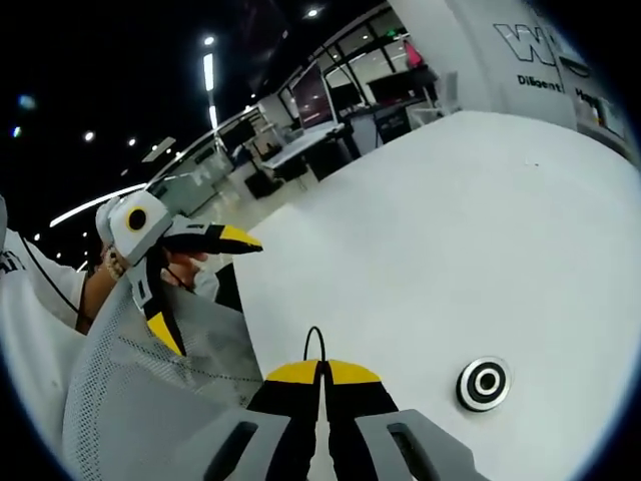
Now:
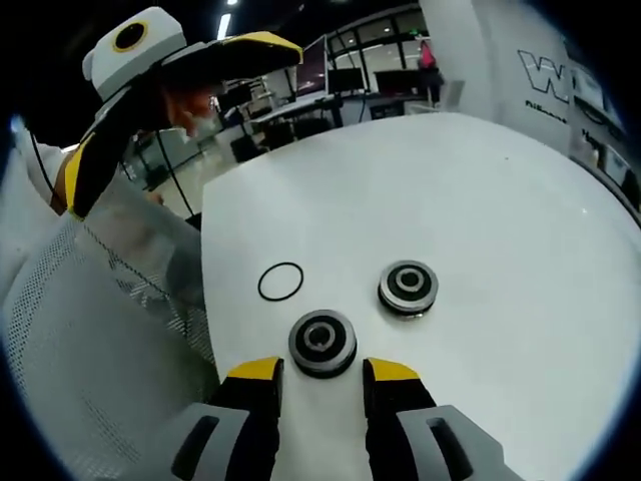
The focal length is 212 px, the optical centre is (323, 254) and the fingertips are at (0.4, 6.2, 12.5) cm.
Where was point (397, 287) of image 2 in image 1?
[476, 391]
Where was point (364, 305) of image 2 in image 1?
[443, 403]
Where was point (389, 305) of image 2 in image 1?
[468, 405]
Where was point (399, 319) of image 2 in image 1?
[477, 414]
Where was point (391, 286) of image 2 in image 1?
[470, 390]
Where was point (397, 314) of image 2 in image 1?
[475, 411]
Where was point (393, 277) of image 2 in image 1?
[472, 381]
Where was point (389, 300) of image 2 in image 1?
[468, 401]
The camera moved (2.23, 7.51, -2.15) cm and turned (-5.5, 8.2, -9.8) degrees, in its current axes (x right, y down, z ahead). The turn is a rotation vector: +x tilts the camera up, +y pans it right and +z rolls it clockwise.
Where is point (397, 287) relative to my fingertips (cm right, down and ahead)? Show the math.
Match in image 1: (476, 391)
Lens distortion: too large to triangulate
Depth ~ 13.4 cm
Right of the camera ~ 4.9 cm
Down from the camera ~ 2.2 cm
From the fingertips = (right, down, depth) - fingertips = (4.9, 2.2, 13.4) - (0.4, 6.2, 12.5) = (4.5, -4.0, 0.9) cm
Between the fingers? no
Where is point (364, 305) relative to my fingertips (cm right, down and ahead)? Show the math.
Match in image 1: (443, 403)
Lens distortion: too large to triangulate
Depth ~ 15.3 cm
Right of the camera = (x - centre x) * depth / focal length = (364 - 323) * 15.3 / 212 = 3.0 cm
Down from the camera = (y - centre y) * depth / focal length = (305 - 254) * 15.3 / 212 = 3.7 cm
From the fingertips = (right, down, depth) - fingertips = (3.0, 3.7, 15.3) - (0.4, 6.2, 12.5) = (2.6, -2.5, 2.8) cm
Between the fingers? no
